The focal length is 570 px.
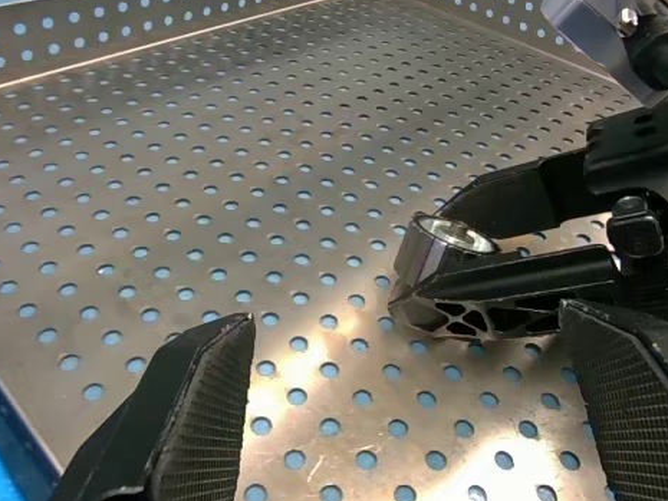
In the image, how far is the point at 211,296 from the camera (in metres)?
0.210

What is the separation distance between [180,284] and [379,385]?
8.3 cm

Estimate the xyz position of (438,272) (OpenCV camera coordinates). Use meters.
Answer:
(0.035, 0.007, 0.188)

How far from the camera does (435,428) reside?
0.176m

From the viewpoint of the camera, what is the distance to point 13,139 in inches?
10.57

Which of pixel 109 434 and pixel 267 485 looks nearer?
pixel 109 434

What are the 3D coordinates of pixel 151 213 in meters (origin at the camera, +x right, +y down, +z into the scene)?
(-0.076, -0.016, 0.241)

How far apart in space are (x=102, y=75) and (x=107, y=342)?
0.618 feet

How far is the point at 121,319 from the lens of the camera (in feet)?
0.653

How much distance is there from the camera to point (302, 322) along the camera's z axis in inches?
8.00

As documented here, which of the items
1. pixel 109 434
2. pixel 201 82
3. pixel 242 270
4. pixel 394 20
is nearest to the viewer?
pixel 109 434

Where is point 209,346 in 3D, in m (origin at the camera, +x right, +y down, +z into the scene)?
(-0.019, 0.015, 0.087)

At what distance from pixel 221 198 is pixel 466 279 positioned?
0.122 metres

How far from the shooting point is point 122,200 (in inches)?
9.63

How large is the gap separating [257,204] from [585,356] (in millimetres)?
175

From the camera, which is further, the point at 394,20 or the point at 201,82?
the point at 394,20

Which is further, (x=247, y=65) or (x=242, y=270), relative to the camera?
(x=247, y=65)

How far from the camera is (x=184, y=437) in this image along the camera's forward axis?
0.071 meters

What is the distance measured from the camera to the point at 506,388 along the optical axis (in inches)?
7.41

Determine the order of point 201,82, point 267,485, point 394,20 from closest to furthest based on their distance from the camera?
point 267,485 < point 201,82 < point 394,20

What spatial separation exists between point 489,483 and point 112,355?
12.5 cm

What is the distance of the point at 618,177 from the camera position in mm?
150

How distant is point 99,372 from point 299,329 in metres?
0.066
